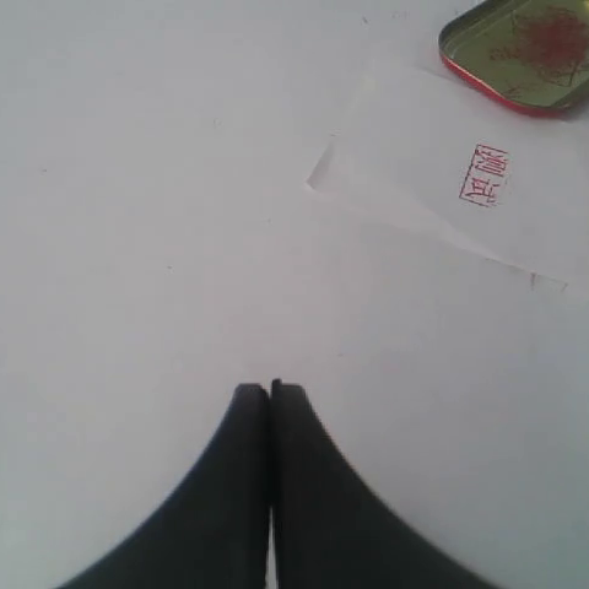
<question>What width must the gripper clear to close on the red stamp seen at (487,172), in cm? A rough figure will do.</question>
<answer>2 centimetres</answer>
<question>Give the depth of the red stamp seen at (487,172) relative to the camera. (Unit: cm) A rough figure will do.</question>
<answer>30 centimetres</answer>
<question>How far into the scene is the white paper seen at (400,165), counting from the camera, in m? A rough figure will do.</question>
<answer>0.30 metres</answer>
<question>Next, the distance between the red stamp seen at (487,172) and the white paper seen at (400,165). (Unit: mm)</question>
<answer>42 millimetres</answer>
